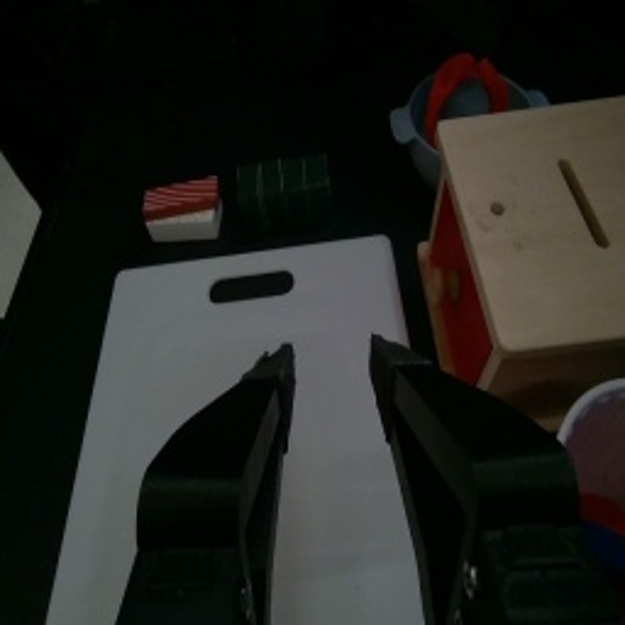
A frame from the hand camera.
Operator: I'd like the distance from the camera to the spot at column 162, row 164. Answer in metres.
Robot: 0.412
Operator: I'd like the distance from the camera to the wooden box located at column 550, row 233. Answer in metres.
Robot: 0.206
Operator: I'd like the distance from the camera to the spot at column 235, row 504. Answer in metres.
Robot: 0.070
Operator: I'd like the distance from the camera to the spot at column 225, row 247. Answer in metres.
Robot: 0.351
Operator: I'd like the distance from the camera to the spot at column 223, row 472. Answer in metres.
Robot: 0.073
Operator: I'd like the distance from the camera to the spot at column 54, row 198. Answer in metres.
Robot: 0.406
